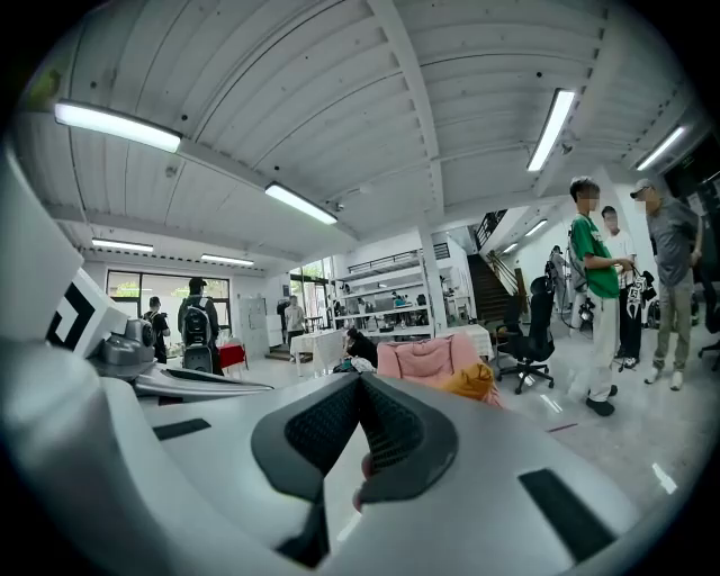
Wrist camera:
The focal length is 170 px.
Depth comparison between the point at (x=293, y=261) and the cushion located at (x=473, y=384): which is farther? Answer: The point at (x=293, y=261).
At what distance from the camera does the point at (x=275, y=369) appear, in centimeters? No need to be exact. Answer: 334 centimeters.
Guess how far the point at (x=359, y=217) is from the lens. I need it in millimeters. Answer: 3085 millimeters.
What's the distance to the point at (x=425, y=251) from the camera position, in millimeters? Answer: 3071 millimeters.
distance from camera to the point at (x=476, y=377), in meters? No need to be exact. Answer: 0.53 meters.
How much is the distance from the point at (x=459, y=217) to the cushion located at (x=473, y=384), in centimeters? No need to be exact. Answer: 322 centimeters.
